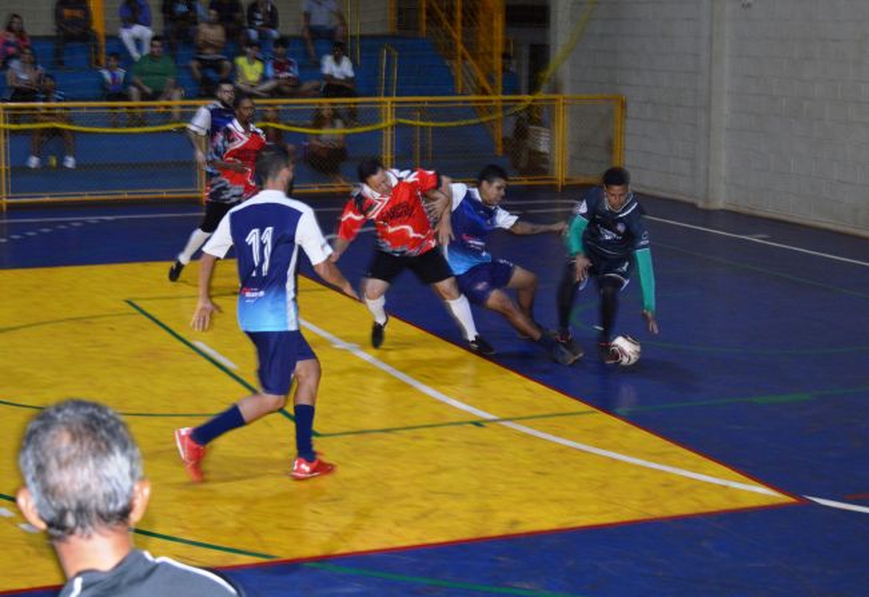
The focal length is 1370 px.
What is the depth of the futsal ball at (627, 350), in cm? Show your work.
Endpoints: (625, 335), (625, 366)
Physical span ≈ 24.4 cm
Span in pixels = 366 - 335 = 31 px
Depth = focal length * physical span / span in pixels = 1370 * 24.4 / 31 = 1078.3 cm
